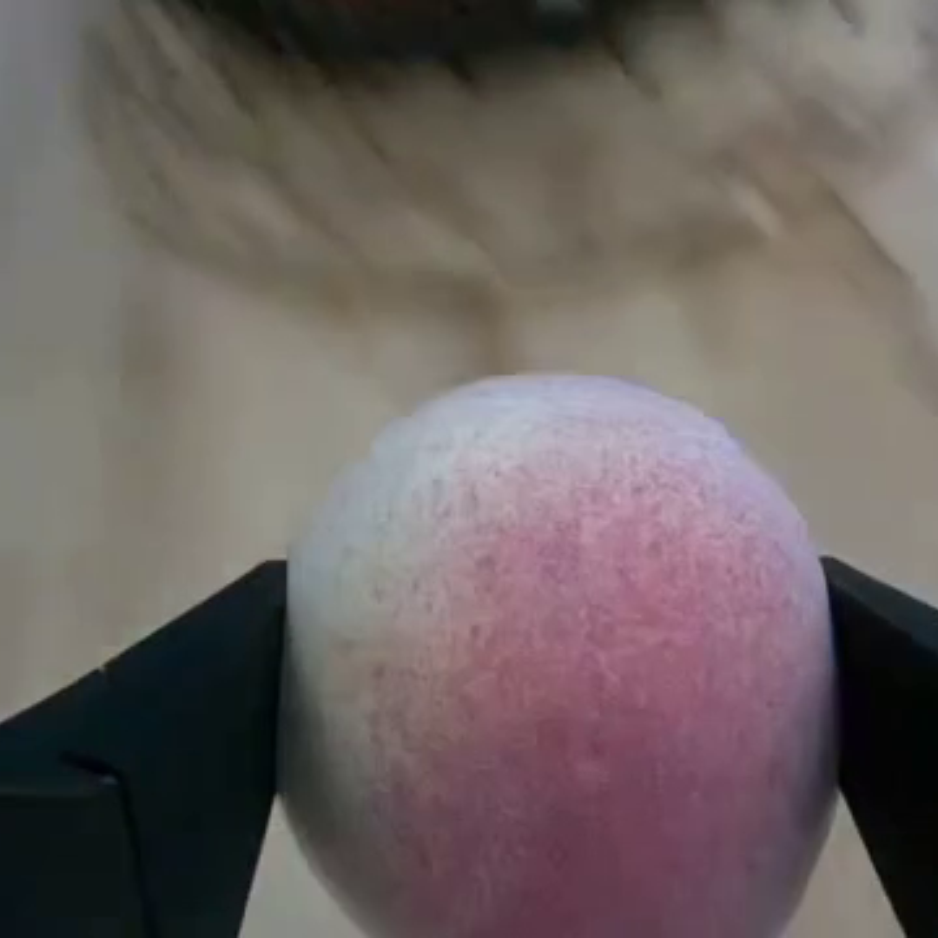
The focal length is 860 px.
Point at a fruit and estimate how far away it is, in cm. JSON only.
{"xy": [561, 725], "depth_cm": 7.9}
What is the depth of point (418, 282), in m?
0.241
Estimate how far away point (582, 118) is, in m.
0.242
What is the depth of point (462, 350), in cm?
22.9
